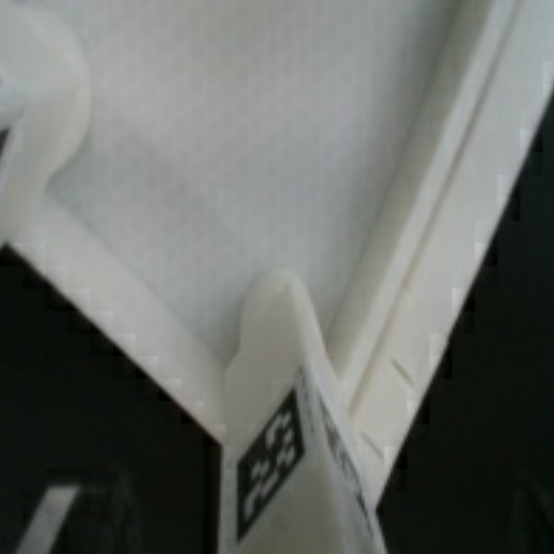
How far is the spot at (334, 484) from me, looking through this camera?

0.093 meters.

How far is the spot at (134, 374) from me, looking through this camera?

0.190 meters.

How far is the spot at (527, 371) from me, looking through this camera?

0.205 meters.

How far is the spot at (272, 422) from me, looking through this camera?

0.121 meters.

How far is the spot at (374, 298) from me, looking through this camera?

0.166 meters.

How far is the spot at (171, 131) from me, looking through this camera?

0.174 meters.

